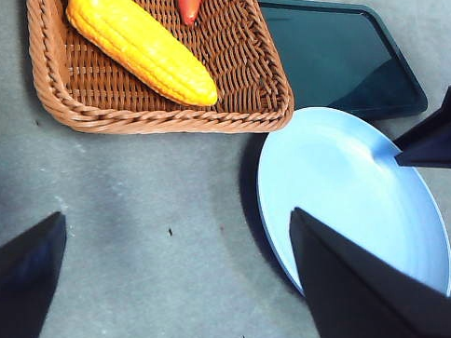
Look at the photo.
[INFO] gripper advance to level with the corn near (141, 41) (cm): 21
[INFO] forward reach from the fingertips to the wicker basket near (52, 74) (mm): 148
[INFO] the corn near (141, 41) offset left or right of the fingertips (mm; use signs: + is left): +30
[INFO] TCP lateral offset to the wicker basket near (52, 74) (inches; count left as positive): +3
